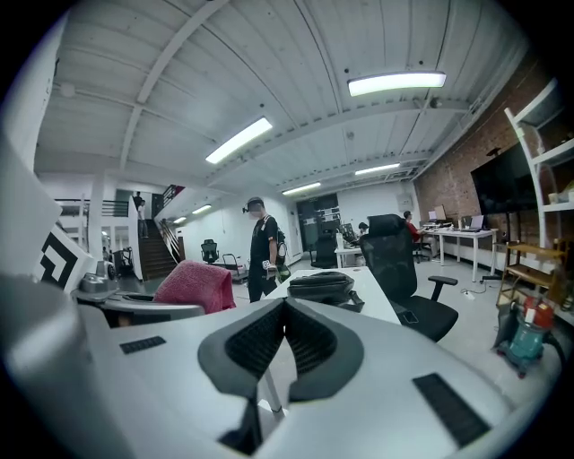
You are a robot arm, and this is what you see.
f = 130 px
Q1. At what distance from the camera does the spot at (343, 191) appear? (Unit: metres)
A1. Roughly 4.717 metres.

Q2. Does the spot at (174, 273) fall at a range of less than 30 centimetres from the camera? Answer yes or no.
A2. yes

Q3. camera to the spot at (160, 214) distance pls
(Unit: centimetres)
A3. 460.9 centimetres.

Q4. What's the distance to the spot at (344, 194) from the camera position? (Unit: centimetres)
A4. Looks like 468.9 centimetres.

